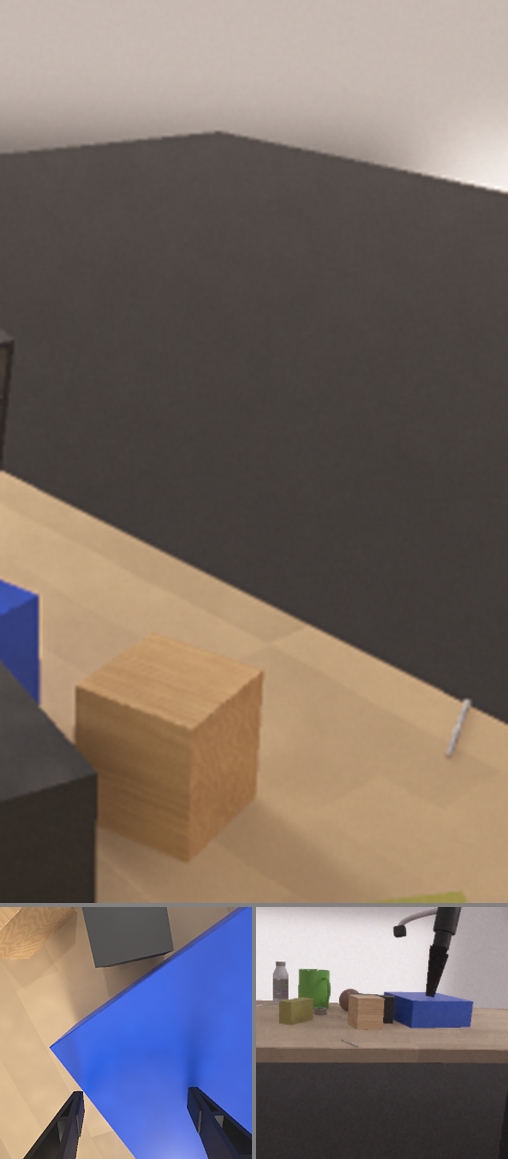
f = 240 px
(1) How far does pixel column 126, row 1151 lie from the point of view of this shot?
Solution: ~25.5 cm
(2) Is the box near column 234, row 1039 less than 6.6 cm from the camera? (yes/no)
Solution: no
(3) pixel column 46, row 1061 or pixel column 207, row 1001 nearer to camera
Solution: pixel column 207, row 1001
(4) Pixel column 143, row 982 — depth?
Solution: ~14.0 cm
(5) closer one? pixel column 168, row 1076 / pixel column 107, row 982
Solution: pixel column 168, row 1076
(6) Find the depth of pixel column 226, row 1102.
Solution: ~15.8 cm
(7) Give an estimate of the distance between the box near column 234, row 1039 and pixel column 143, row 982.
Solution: ~6.5 cm
